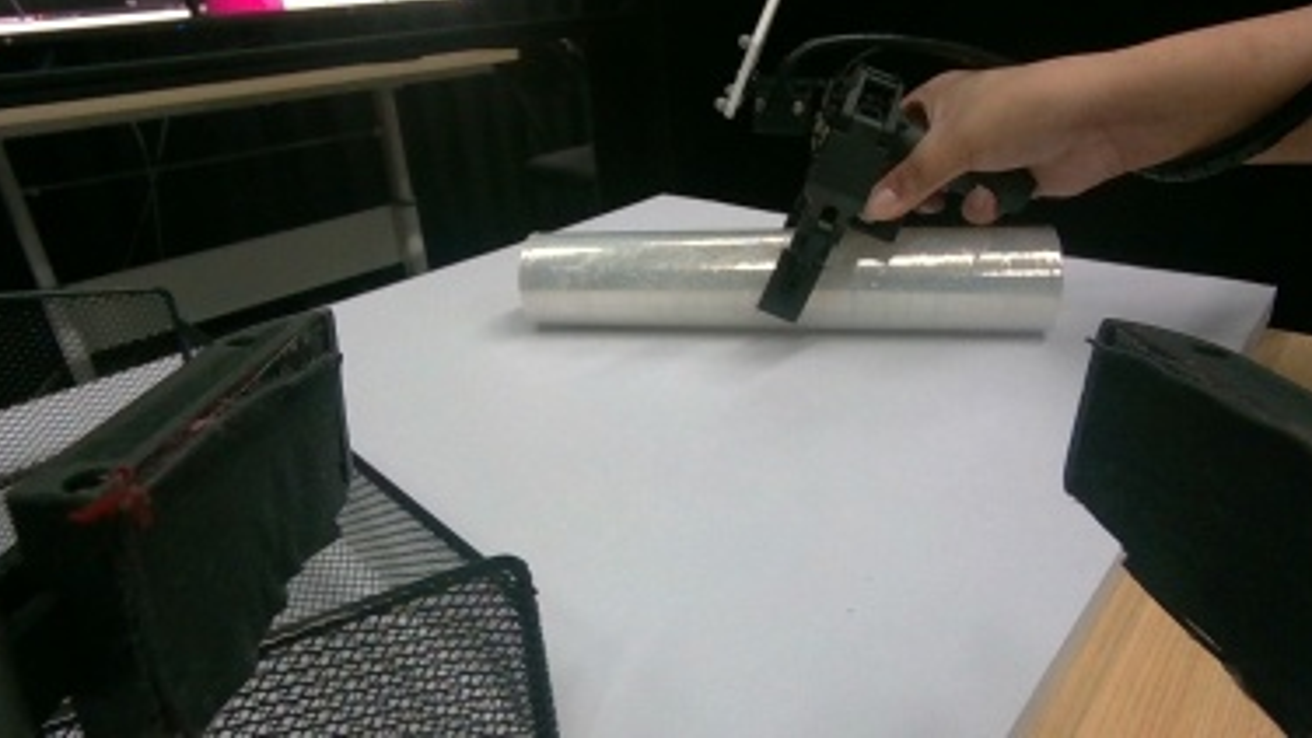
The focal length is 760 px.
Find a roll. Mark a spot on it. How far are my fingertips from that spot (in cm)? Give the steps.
Where the fingertips would meet: pixel (701, 369), depth ≈ 11.4 cm
Roll: pixel (953, 278), depth ≈ 41.7 cm
Ahead = object depth - fingertip depth = 41.7 - 11.4 = 30.3 cm
Right of the fingertips ≈ 16.4 cm
Down from the fingertips ≈ -3.0 cm
Total distance = sqrt(ahead^2 + right^2 + down^2) = sqrt(30.3^2 + 16.4^2 + (-3.0)^2) = 34.6 cm
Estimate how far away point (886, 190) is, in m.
0.38
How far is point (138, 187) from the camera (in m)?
1.55
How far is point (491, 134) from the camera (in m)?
1.92
